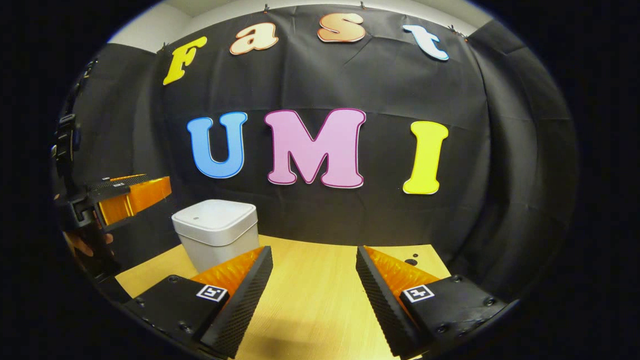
The spot at pixel [264, 69] sits forty-seven centimetres from the camera.
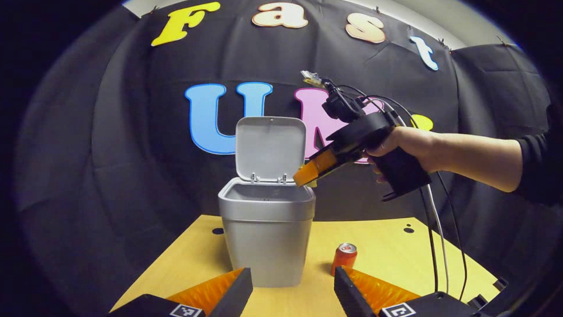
The spot at pixel [268, 213] sits thirty-three centimetres from the camera.
